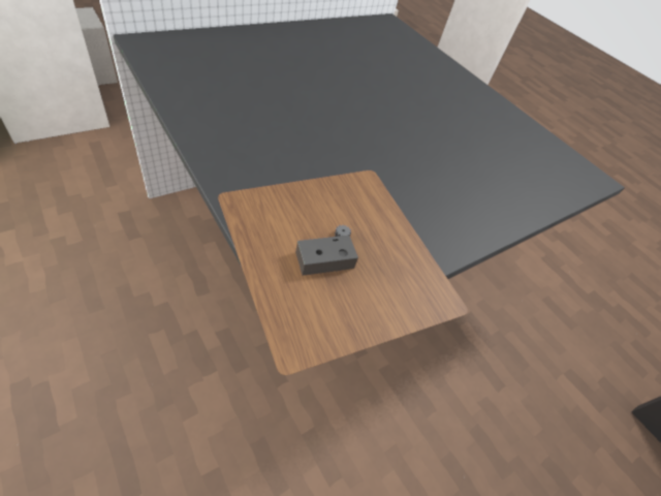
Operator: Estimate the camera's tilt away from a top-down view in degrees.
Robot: 40
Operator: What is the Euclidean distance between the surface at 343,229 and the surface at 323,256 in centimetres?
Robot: 12
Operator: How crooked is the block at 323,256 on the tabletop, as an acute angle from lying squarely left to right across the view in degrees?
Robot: 16
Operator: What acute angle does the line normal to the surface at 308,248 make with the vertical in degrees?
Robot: 0
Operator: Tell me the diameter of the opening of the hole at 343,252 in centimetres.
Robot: 2
